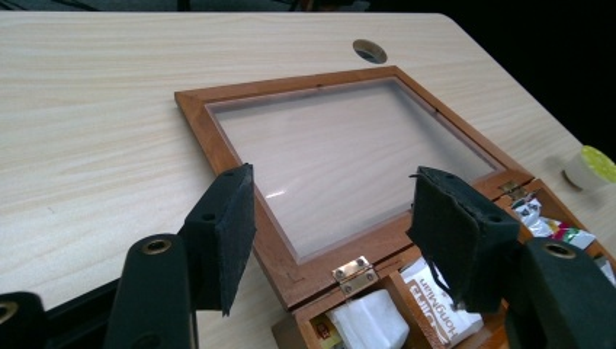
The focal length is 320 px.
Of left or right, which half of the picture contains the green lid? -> right
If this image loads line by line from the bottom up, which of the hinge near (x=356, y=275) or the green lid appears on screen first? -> the hinge
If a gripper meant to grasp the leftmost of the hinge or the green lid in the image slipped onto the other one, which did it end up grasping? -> the green lid
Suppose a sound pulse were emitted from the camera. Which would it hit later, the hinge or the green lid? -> the green lid
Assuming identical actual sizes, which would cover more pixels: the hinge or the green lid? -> the hinge
